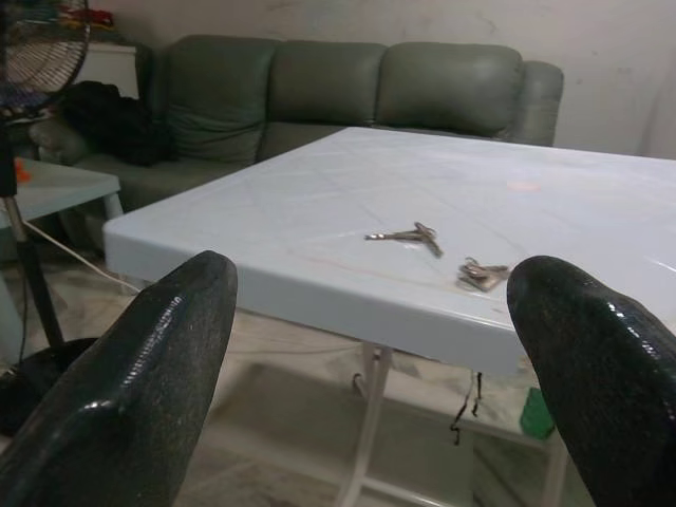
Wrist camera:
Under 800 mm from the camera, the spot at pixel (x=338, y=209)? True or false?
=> True.
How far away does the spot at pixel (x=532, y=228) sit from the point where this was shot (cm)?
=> Approx. 46.4 cm.
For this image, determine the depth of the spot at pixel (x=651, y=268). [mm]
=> Approx. 384 mm.
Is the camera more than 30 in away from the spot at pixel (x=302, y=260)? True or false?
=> False.
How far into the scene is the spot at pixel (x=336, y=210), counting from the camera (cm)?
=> Approx. 48.0 cm.
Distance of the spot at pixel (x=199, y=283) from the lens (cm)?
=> Approx. 8.0 cm.
